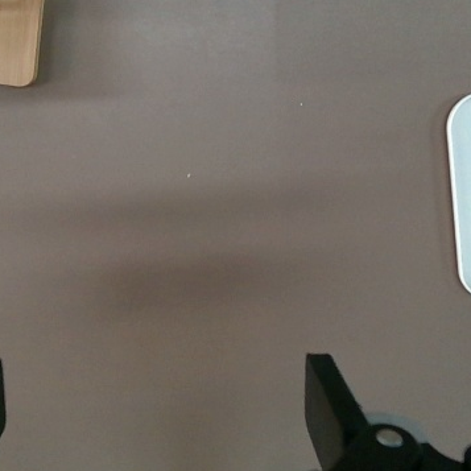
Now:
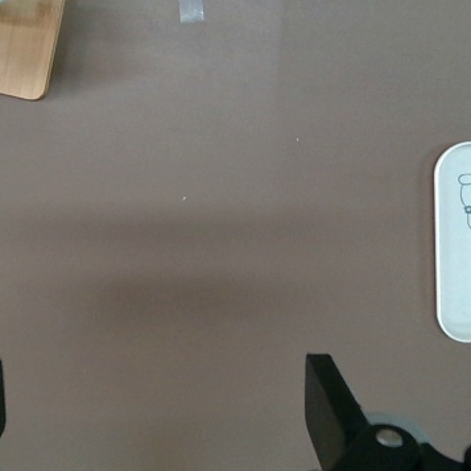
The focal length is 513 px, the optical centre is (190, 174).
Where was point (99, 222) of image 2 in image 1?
[103, 207]
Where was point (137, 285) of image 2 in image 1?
[148, 269]
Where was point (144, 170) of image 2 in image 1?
[145, 150]
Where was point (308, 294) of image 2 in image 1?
[324, 264]
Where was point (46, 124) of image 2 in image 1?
[39, 111]
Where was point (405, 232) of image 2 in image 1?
[420, 192]
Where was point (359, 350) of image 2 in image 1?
[381, 316]
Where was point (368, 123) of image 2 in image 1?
[374, 81]
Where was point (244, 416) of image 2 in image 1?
[269, 392]
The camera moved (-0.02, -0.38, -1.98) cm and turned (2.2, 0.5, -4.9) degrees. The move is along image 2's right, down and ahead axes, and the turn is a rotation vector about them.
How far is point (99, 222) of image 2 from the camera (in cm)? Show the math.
Same point in image 1: (103, 207)
Lens distortion: small
Corrected for the turn = (103, 207) rotated by (-2.2, -0.5, 4.9) degrees = (95, 219)
Disparity in x = 95 - 99 = -4 px, too small to triangulate
Depth by eye: about 53.7 cm
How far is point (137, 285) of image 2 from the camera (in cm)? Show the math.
Same point in image 1: (148, 269)
Lens distortion: small
Corrected for the turn = (148, 269) rotated by (-2.2, -0.5, 4.9) degrees = (134, 285)
Disparity in x = 134 - 137 = -3 px, too small to triangulate
Depth by eye: about 54.5 cm
